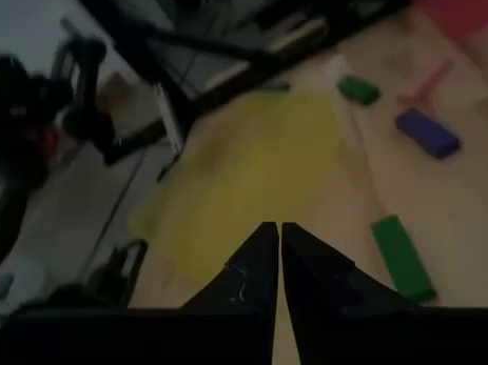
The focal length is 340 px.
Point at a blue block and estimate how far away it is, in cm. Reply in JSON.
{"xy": [438, 142], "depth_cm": 31.5}
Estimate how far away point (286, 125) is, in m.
0.463
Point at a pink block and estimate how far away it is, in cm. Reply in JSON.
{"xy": [420, 89], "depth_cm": 40.0}
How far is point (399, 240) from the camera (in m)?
0.272
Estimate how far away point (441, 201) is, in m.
0.289
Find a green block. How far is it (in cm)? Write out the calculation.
Position in the image: (408, 275)
Edges: (388, 267), (416, 254)
Span in pixels = sqrt((416 - 388)^2 + (267 - 254)^2) = 31 px
Physical span ≈ 2.3 cm
Depth = focal length * physical span / span in pixels = 340 * 2.3 / 31 = 25.2 cm
